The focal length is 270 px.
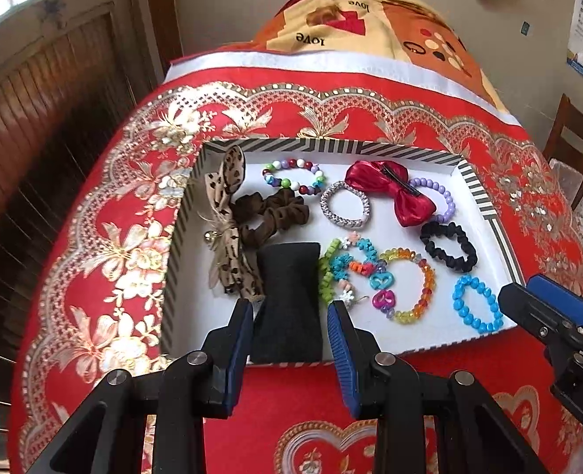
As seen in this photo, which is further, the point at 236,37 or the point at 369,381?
the point at 236,37

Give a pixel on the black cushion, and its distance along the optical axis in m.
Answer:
(287, 303), 0.167 m

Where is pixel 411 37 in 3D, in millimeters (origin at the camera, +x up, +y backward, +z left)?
(439, -433, -263)

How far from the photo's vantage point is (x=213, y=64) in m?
0.376

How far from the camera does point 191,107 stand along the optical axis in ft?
1.183

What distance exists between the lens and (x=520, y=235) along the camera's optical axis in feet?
0.914

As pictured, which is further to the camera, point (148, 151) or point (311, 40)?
point (311, 40)

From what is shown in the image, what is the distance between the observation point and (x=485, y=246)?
0.844 ft

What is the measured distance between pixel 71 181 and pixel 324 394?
20.90 inches

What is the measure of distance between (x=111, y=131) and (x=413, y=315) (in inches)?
25.69

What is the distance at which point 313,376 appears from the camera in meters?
0.188

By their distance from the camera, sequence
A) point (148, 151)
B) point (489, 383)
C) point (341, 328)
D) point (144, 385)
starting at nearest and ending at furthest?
point (144, 385)
point (341, 328)
point (489, 383)
point (148, 151)

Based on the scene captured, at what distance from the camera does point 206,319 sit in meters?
0.206

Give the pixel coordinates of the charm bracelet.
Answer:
(360, 268)

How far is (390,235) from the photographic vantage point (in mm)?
261

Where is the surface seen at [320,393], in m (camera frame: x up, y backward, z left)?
(-0.118, -0.181, -0.022)

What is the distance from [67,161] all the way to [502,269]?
26.77 inches

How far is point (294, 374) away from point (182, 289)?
0.112 m

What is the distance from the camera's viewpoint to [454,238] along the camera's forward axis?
0.263 metres
